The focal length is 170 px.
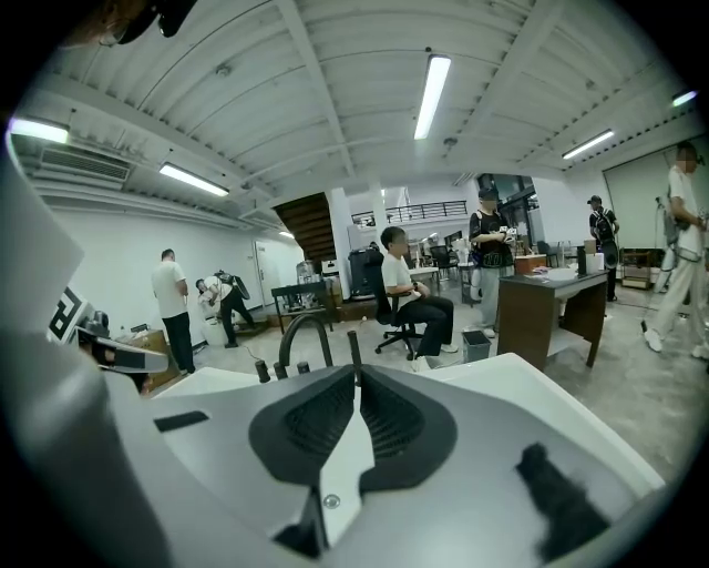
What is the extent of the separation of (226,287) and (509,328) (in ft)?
12.136

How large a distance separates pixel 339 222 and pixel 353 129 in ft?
6.849

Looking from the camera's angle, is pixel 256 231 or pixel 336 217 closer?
pixel 336 217

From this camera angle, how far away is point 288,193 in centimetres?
305.7

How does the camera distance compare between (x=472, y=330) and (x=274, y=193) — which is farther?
(x=274, y=193)

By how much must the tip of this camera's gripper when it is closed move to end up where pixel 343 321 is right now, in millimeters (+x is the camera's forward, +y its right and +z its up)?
(3157, -264, -700)

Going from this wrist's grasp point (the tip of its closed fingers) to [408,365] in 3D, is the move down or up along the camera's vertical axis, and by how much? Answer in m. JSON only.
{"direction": "down", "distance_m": 0.753}

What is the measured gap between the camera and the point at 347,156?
2306 mm

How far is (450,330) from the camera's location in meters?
1.491

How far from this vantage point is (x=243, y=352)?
2.298 meters

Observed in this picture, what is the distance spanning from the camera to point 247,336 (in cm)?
300.5

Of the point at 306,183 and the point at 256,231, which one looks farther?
the point at 256,231

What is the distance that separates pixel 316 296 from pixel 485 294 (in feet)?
9.938

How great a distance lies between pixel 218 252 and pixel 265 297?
76.59 inches

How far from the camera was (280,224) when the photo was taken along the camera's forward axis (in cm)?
484.8

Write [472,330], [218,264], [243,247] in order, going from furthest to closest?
[243,247]
[218,264]
[472,330]

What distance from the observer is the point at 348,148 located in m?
2.286

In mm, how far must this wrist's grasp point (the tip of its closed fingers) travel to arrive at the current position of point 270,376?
731

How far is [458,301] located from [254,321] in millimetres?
4483

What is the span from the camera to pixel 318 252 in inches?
201.78

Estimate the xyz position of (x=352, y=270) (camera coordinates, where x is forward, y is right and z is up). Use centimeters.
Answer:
(347.1, -10.0, 27.1)

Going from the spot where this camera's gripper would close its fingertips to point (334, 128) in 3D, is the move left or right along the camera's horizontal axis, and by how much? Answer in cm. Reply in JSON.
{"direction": "left", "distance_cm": 28.8}

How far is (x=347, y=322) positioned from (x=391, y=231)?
7.286 ft

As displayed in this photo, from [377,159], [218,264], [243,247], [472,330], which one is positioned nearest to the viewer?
[472,330]

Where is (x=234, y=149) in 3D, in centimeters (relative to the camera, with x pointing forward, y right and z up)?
(166.8, -174.6, 189.7)

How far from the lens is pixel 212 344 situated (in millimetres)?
2603

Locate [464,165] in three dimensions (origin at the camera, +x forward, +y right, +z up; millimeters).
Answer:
(2656, 2179, 2389)
